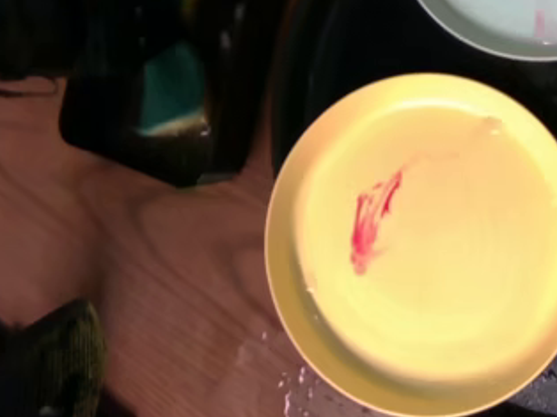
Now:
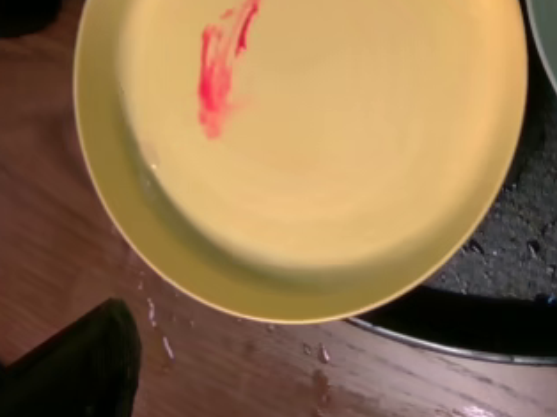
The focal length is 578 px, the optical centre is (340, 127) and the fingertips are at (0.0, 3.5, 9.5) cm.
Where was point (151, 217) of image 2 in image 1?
[309, 327]
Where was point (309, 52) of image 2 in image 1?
[435, 219]
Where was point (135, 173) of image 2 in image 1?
[300, 293]
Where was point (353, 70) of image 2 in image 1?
[466, 235]
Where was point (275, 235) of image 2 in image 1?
[400, 351]
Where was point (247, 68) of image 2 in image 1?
[389, 226]
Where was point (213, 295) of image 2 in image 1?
[353, 390]
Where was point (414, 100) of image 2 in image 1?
[509, 261]
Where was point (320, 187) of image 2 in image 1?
[435, 318]
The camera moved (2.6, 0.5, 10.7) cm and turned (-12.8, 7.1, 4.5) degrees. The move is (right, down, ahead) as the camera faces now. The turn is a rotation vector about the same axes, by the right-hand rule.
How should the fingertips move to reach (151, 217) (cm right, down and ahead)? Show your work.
Match in image 1: (309, 327)
Lens distortion: small
Without the rotation = (309, 327) rotated by (12.8, -7.1, -4.5) degrees = (250, 197)
Disparity in x = 250 - 151 = 99 px
Pixels from centre = 250 - 340 = -90 px
Depth = (focal length * move right - pixels from centre * move ahead) / disparity = (578 * 2.6 - (-90) * 10.7) / 99 = (1502.8 - (-963)) / 99 = 2465.8 / 99 = 24.9 cm
Right of the camera = (x - centre x) * depth / focal length = (151 - 340) * 24.9 / 578 = -8.1 cm
Down from the camera = (y - centre y) * depth / focal length = (217 - 127) * 24.9 / 578 = 3.9 cm
From the fingertips = (right, down, depth) - fingertips = (-8.1, 3.9, 24.9) - (0.0, 3.5, 9.5) = (-8.1, 0.4, 15.4) cm
Would the fingertips close on that exact spot? no
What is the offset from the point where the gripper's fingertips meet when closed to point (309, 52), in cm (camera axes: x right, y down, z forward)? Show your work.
Match in image 1: (435, 219)
Lens distortion: small
Without the rotation = (435, 219) rotated by (12.8, -7.1, -4.5) degrees = (364, 84)
Disparity in x = 364 - 309 = 55 px
Pixels from centre = 364 - 340 = 24 px
Depth = (focal length * move right - pixels from centre * move ahead) / disparity = (578 * 2.6 - 24 * 10.7) / 55 = (1502.8 - 256.8) / 55 = 1246 / 55 = 22.7 cm
Right of the camera = (x - centre x) * depth / focal length = (309 - 340) * 22.7 / 578 = -1.2 cm
Down from the camera = (y - centre y) * depth / focal length = (52 - 127) * 22.7 / 578 = -2.9 cm
From the fingertips = (right, down, depth) - fingertips = (-1.2, -2.9, 22.7) - (0.0, 3.5, 9.5) = (-1.2, -6.4, 13.2) cm
Would the fingertips close on that exact spot? no
